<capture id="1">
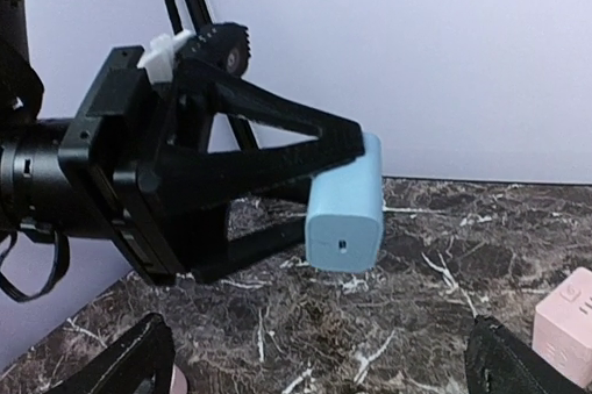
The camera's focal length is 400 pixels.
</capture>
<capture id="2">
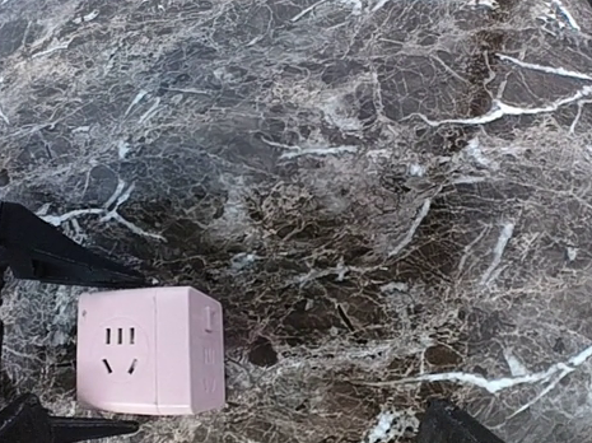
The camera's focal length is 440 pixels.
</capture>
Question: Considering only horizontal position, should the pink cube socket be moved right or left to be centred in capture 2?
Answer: right

